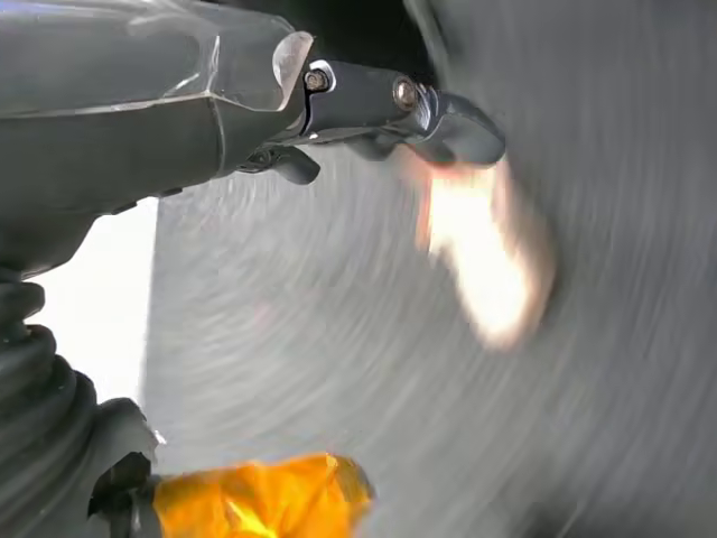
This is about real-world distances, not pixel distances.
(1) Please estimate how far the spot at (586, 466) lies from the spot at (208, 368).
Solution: ~71.0 centimeters.
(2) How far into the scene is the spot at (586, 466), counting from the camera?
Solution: ~51.3 centimeters.
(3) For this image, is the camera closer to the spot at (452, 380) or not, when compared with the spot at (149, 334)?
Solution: Yes.
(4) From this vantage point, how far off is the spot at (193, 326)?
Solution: ~103.0 centimeters.
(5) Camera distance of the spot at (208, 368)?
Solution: ~97.0 centimeters.
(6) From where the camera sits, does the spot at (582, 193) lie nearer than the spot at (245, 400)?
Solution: Yes.
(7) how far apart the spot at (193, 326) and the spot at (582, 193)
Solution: ~79.9 centimeters.
